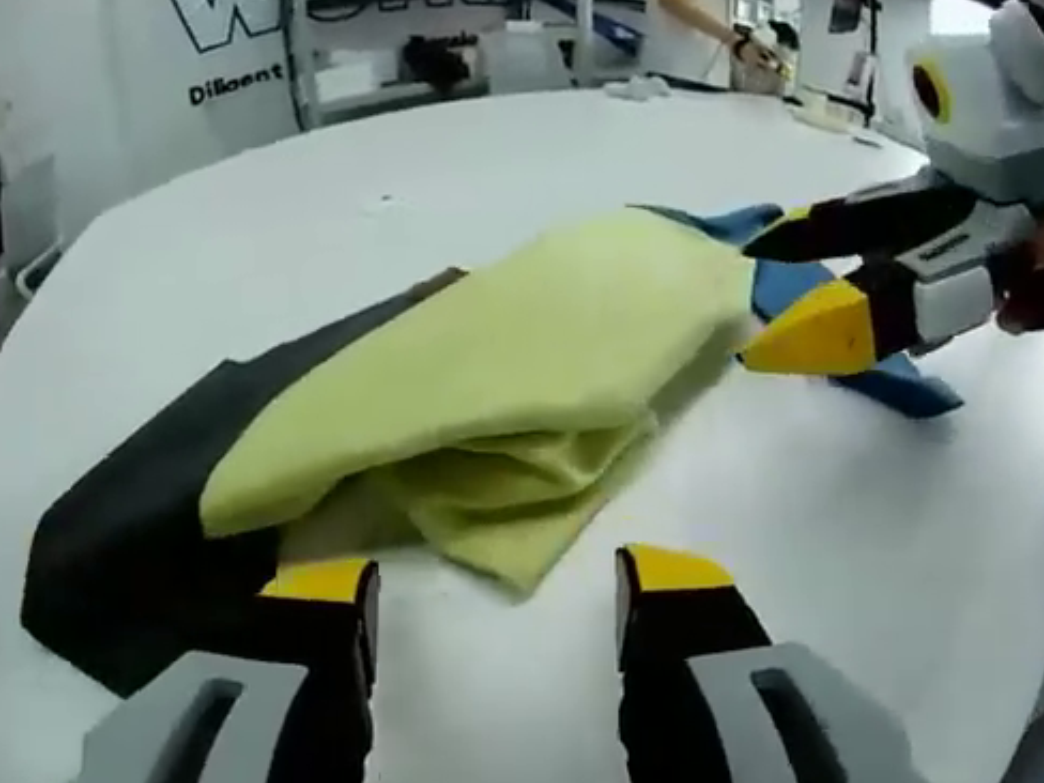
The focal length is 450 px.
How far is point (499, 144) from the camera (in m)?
0.549
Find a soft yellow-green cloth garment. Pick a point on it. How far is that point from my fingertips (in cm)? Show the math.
Where the fingertips would meet: pixel (483, 527), depth ~ 12.4 cm
Soft yellow-green cloth garment: pixel (497, 416), depth ~ 12.6 cm
Forward = object depth - fingertip depth = 12.6 - 12.4 = 0.2 cm
Right of the fingertips ~ 0.4 cm
Down from the fingertips ~ -3.3 cm
Straight-line distance = sqrt(forward**2 + right**2 + down**2) = sqrt(0.2**2 + 0.4**2 + (-3.3)**2) = 3.3 cm
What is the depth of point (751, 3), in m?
2.494
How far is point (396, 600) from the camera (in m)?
0.127
